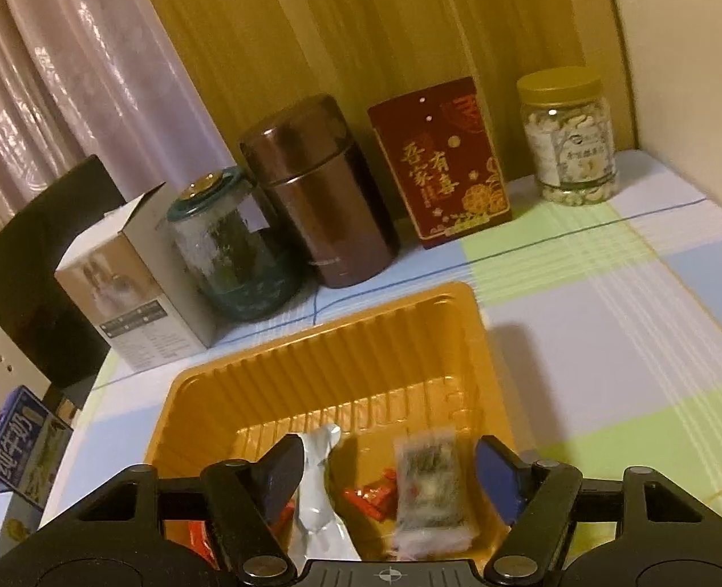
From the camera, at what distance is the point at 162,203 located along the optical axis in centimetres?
47.5

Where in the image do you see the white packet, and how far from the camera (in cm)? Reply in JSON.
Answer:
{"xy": [317, 489], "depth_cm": 25.6}

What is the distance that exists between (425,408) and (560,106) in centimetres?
32.0

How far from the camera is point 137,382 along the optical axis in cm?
50.7

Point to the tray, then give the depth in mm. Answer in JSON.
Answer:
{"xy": [334, 380], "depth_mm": 333}

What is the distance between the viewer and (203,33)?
1.295 feet

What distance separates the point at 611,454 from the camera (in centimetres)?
21.4

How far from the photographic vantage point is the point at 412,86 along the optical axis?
1.461ft

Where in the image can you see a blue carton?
(20, 454)

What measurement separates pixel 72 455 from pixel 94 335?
0.352 metres

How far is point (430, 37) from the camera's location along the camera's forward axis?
41.0 cm

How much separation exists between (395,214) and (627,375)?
1.077ft

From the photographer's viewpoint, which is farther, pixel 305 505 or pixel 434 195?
pixel 434 195

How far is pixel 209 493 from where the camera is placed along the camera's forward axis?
3.07 inches

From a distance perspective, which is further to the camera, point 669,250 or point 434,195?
point 434,195

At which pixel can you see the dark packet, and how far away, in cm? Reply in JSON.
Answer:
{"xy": [431, 489], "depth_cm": 22.4}

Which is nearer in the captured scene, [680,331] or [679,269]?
[680,331]

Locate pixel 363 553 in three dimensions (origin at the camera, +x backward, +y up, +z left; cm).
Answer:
(-22.6, -15.8, 0.1)

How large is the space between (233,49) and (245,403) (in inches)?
14.96

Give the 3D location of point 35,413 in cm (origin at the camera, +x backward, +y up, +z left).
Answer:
(-71.5, -23.6, 73.5)

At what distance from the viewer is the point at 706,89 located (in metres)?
0.282
